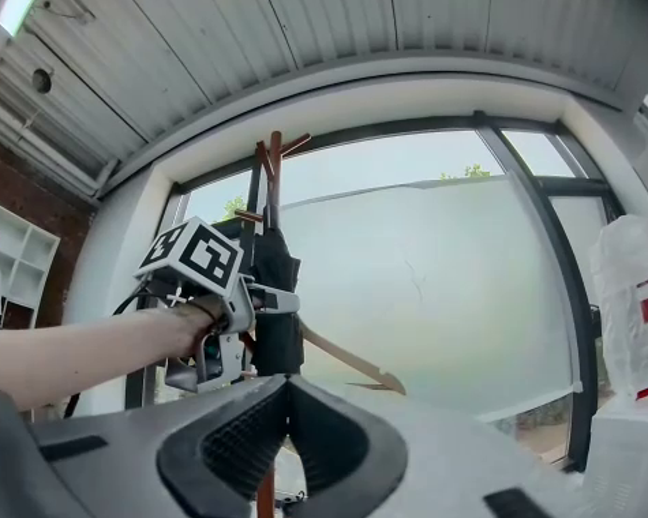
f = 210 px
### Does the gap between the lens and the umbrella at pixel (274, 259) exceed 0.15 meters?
Yes.

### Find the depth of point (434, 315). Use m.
I'd say 0.875 meters.

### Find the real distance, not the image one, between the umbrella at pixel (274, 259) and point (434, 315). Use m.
Around 0.838 meters.

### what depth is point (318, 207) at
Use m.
Roughly 1.223 meters from the viewpoint.

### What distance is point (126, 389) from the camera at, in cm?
About 80.5 centimeters.

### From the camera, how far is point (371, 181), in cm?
Depth: 125.1 centimeters.

